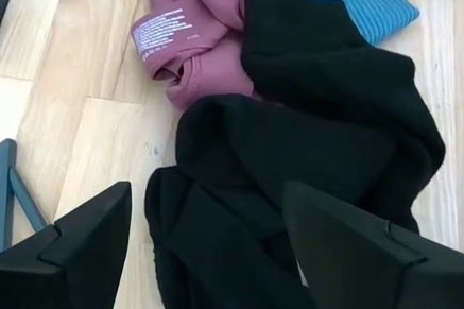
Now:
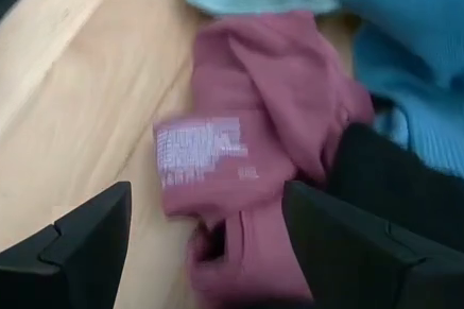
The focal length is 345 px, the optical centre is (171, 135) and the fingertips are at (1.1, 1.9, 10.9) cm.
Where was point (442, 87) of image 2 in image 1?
out of view
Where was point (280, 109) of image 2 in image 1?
out of view
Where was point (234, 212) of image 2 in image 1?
[187, 58]
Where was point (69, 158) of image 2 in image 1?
[85, 70]
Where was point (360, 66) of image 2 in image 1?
out of view
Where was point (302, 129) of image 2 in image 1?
out of view
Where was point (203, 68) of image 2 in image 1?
out of view
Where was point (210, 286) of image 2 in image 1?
[177, 99]
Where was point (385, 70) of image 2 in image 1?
out of view
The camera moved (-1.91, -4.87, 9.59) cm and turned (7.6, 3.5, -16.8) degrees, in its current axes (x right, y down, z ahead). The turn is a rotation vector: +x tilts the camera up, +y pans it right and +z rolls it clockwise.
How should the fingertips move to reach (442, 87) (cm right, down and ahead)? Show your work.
Same point in image 1: out of view, so can't triangulate
Depth ≈ 19.5 cm
Right of the camera ≈ 15.5 cm
Down from the camera ≈ -2.7 cm
Offset = (right, down, depth) - fingertips = (15.5, -2.7, 19.5) - (1.1, 1.9, 10.9) = (14.4, -4.6, 8.6) cm
Is that point where the fingertips would close? no
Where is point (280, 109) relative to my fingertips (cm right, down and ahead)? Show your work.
Same point in image 1: out of view, so can't triangulate
Depth ≈ 16.0 cm
Right of the camera = (x - centre x) * depth / focal length = (280 - 171) * 16.0 / 345 = 5.1 cm
Down from the camera = (y - centre y) * depth / focal length = (109 - 135) * 16.0 / 345 = -1.2 cm
Offset = (right, down, depth) - fingertips = (5.1, -1.2, 16.0) - (1.1, 1.9, 10.9) = (4.0, -3.1, 5.1) cm
Is that point where the fingertips would close? no
